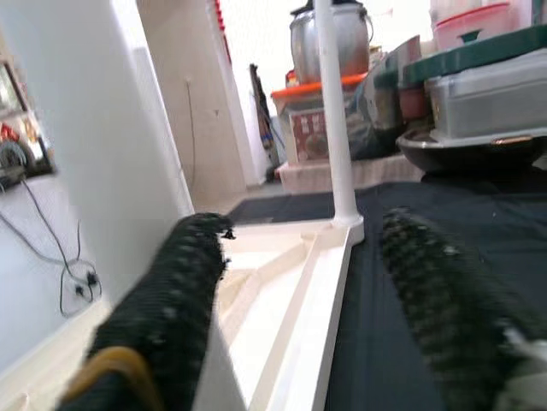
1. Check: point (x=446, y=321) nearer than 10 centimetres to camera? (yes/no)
Yes
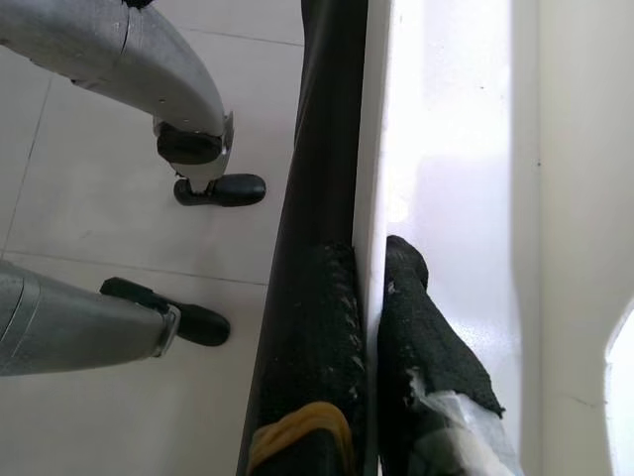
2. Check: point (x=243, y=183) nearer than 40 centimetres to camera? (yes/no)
No
